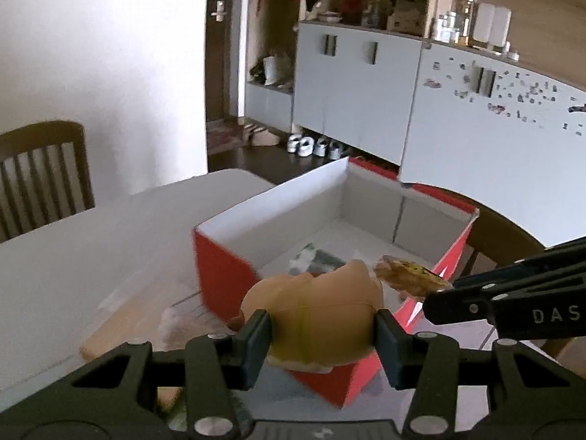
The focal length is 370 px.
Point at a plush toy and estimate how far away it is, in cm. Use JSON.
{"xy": [324, 316], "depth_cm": 13.9}
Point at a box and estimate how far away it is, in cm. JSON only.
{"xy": [351, 207], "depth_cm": 56.1}
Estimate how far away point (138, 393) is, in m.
0.070
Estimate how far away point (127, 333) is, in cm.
29.8
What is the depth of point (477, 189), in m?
1.867
